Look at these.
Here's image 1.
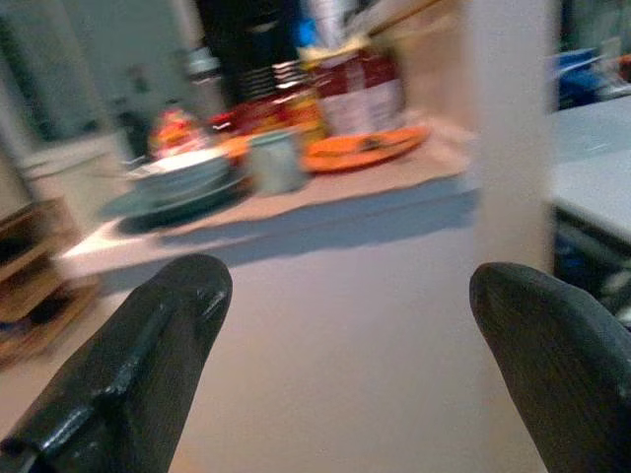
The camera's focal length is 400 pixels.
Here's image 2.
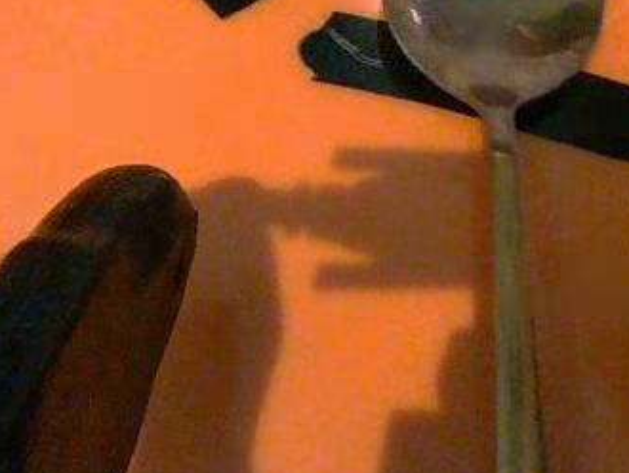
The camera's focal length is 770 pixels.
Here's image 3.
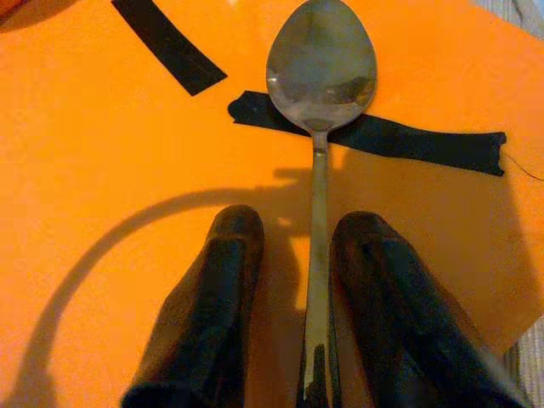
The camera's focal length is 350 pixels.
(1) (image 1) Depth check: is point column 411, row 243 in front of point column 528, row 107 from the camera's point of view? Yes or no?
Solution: No
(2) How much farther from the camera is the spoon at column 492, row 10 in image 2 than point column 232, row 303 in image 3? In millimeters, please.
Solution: 59
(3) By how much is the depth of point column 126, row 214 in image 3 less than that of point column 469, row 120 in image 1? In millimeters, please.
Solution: 386
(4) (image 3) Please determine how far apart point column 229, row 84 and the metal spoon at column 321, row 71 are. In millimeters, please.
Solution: 36
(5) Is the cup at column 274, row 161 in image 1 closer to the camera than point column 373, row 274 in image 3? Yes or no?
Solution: No
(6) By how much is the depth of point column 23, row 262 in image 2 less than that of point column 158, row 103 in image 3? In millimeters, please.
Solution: 58
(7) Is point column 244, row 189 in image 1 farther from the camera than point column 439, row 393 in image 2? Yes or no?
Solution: Yes
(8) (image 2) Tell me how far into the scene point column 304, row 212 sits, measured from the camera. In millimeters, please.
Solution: 119
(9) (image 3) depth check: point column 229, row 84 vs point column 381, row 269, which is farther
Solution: point column 229, row 84
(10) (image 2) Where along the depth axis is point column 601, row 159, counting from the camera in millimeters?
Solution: 117
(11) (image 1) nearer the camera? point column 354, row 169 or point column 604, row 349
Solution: point column 604, row 349
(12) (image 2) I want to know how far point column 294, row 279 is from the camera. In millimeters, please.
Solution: 115
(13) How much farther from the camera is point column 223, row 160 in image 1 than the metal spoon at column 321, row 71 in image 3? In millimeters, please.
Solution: 464
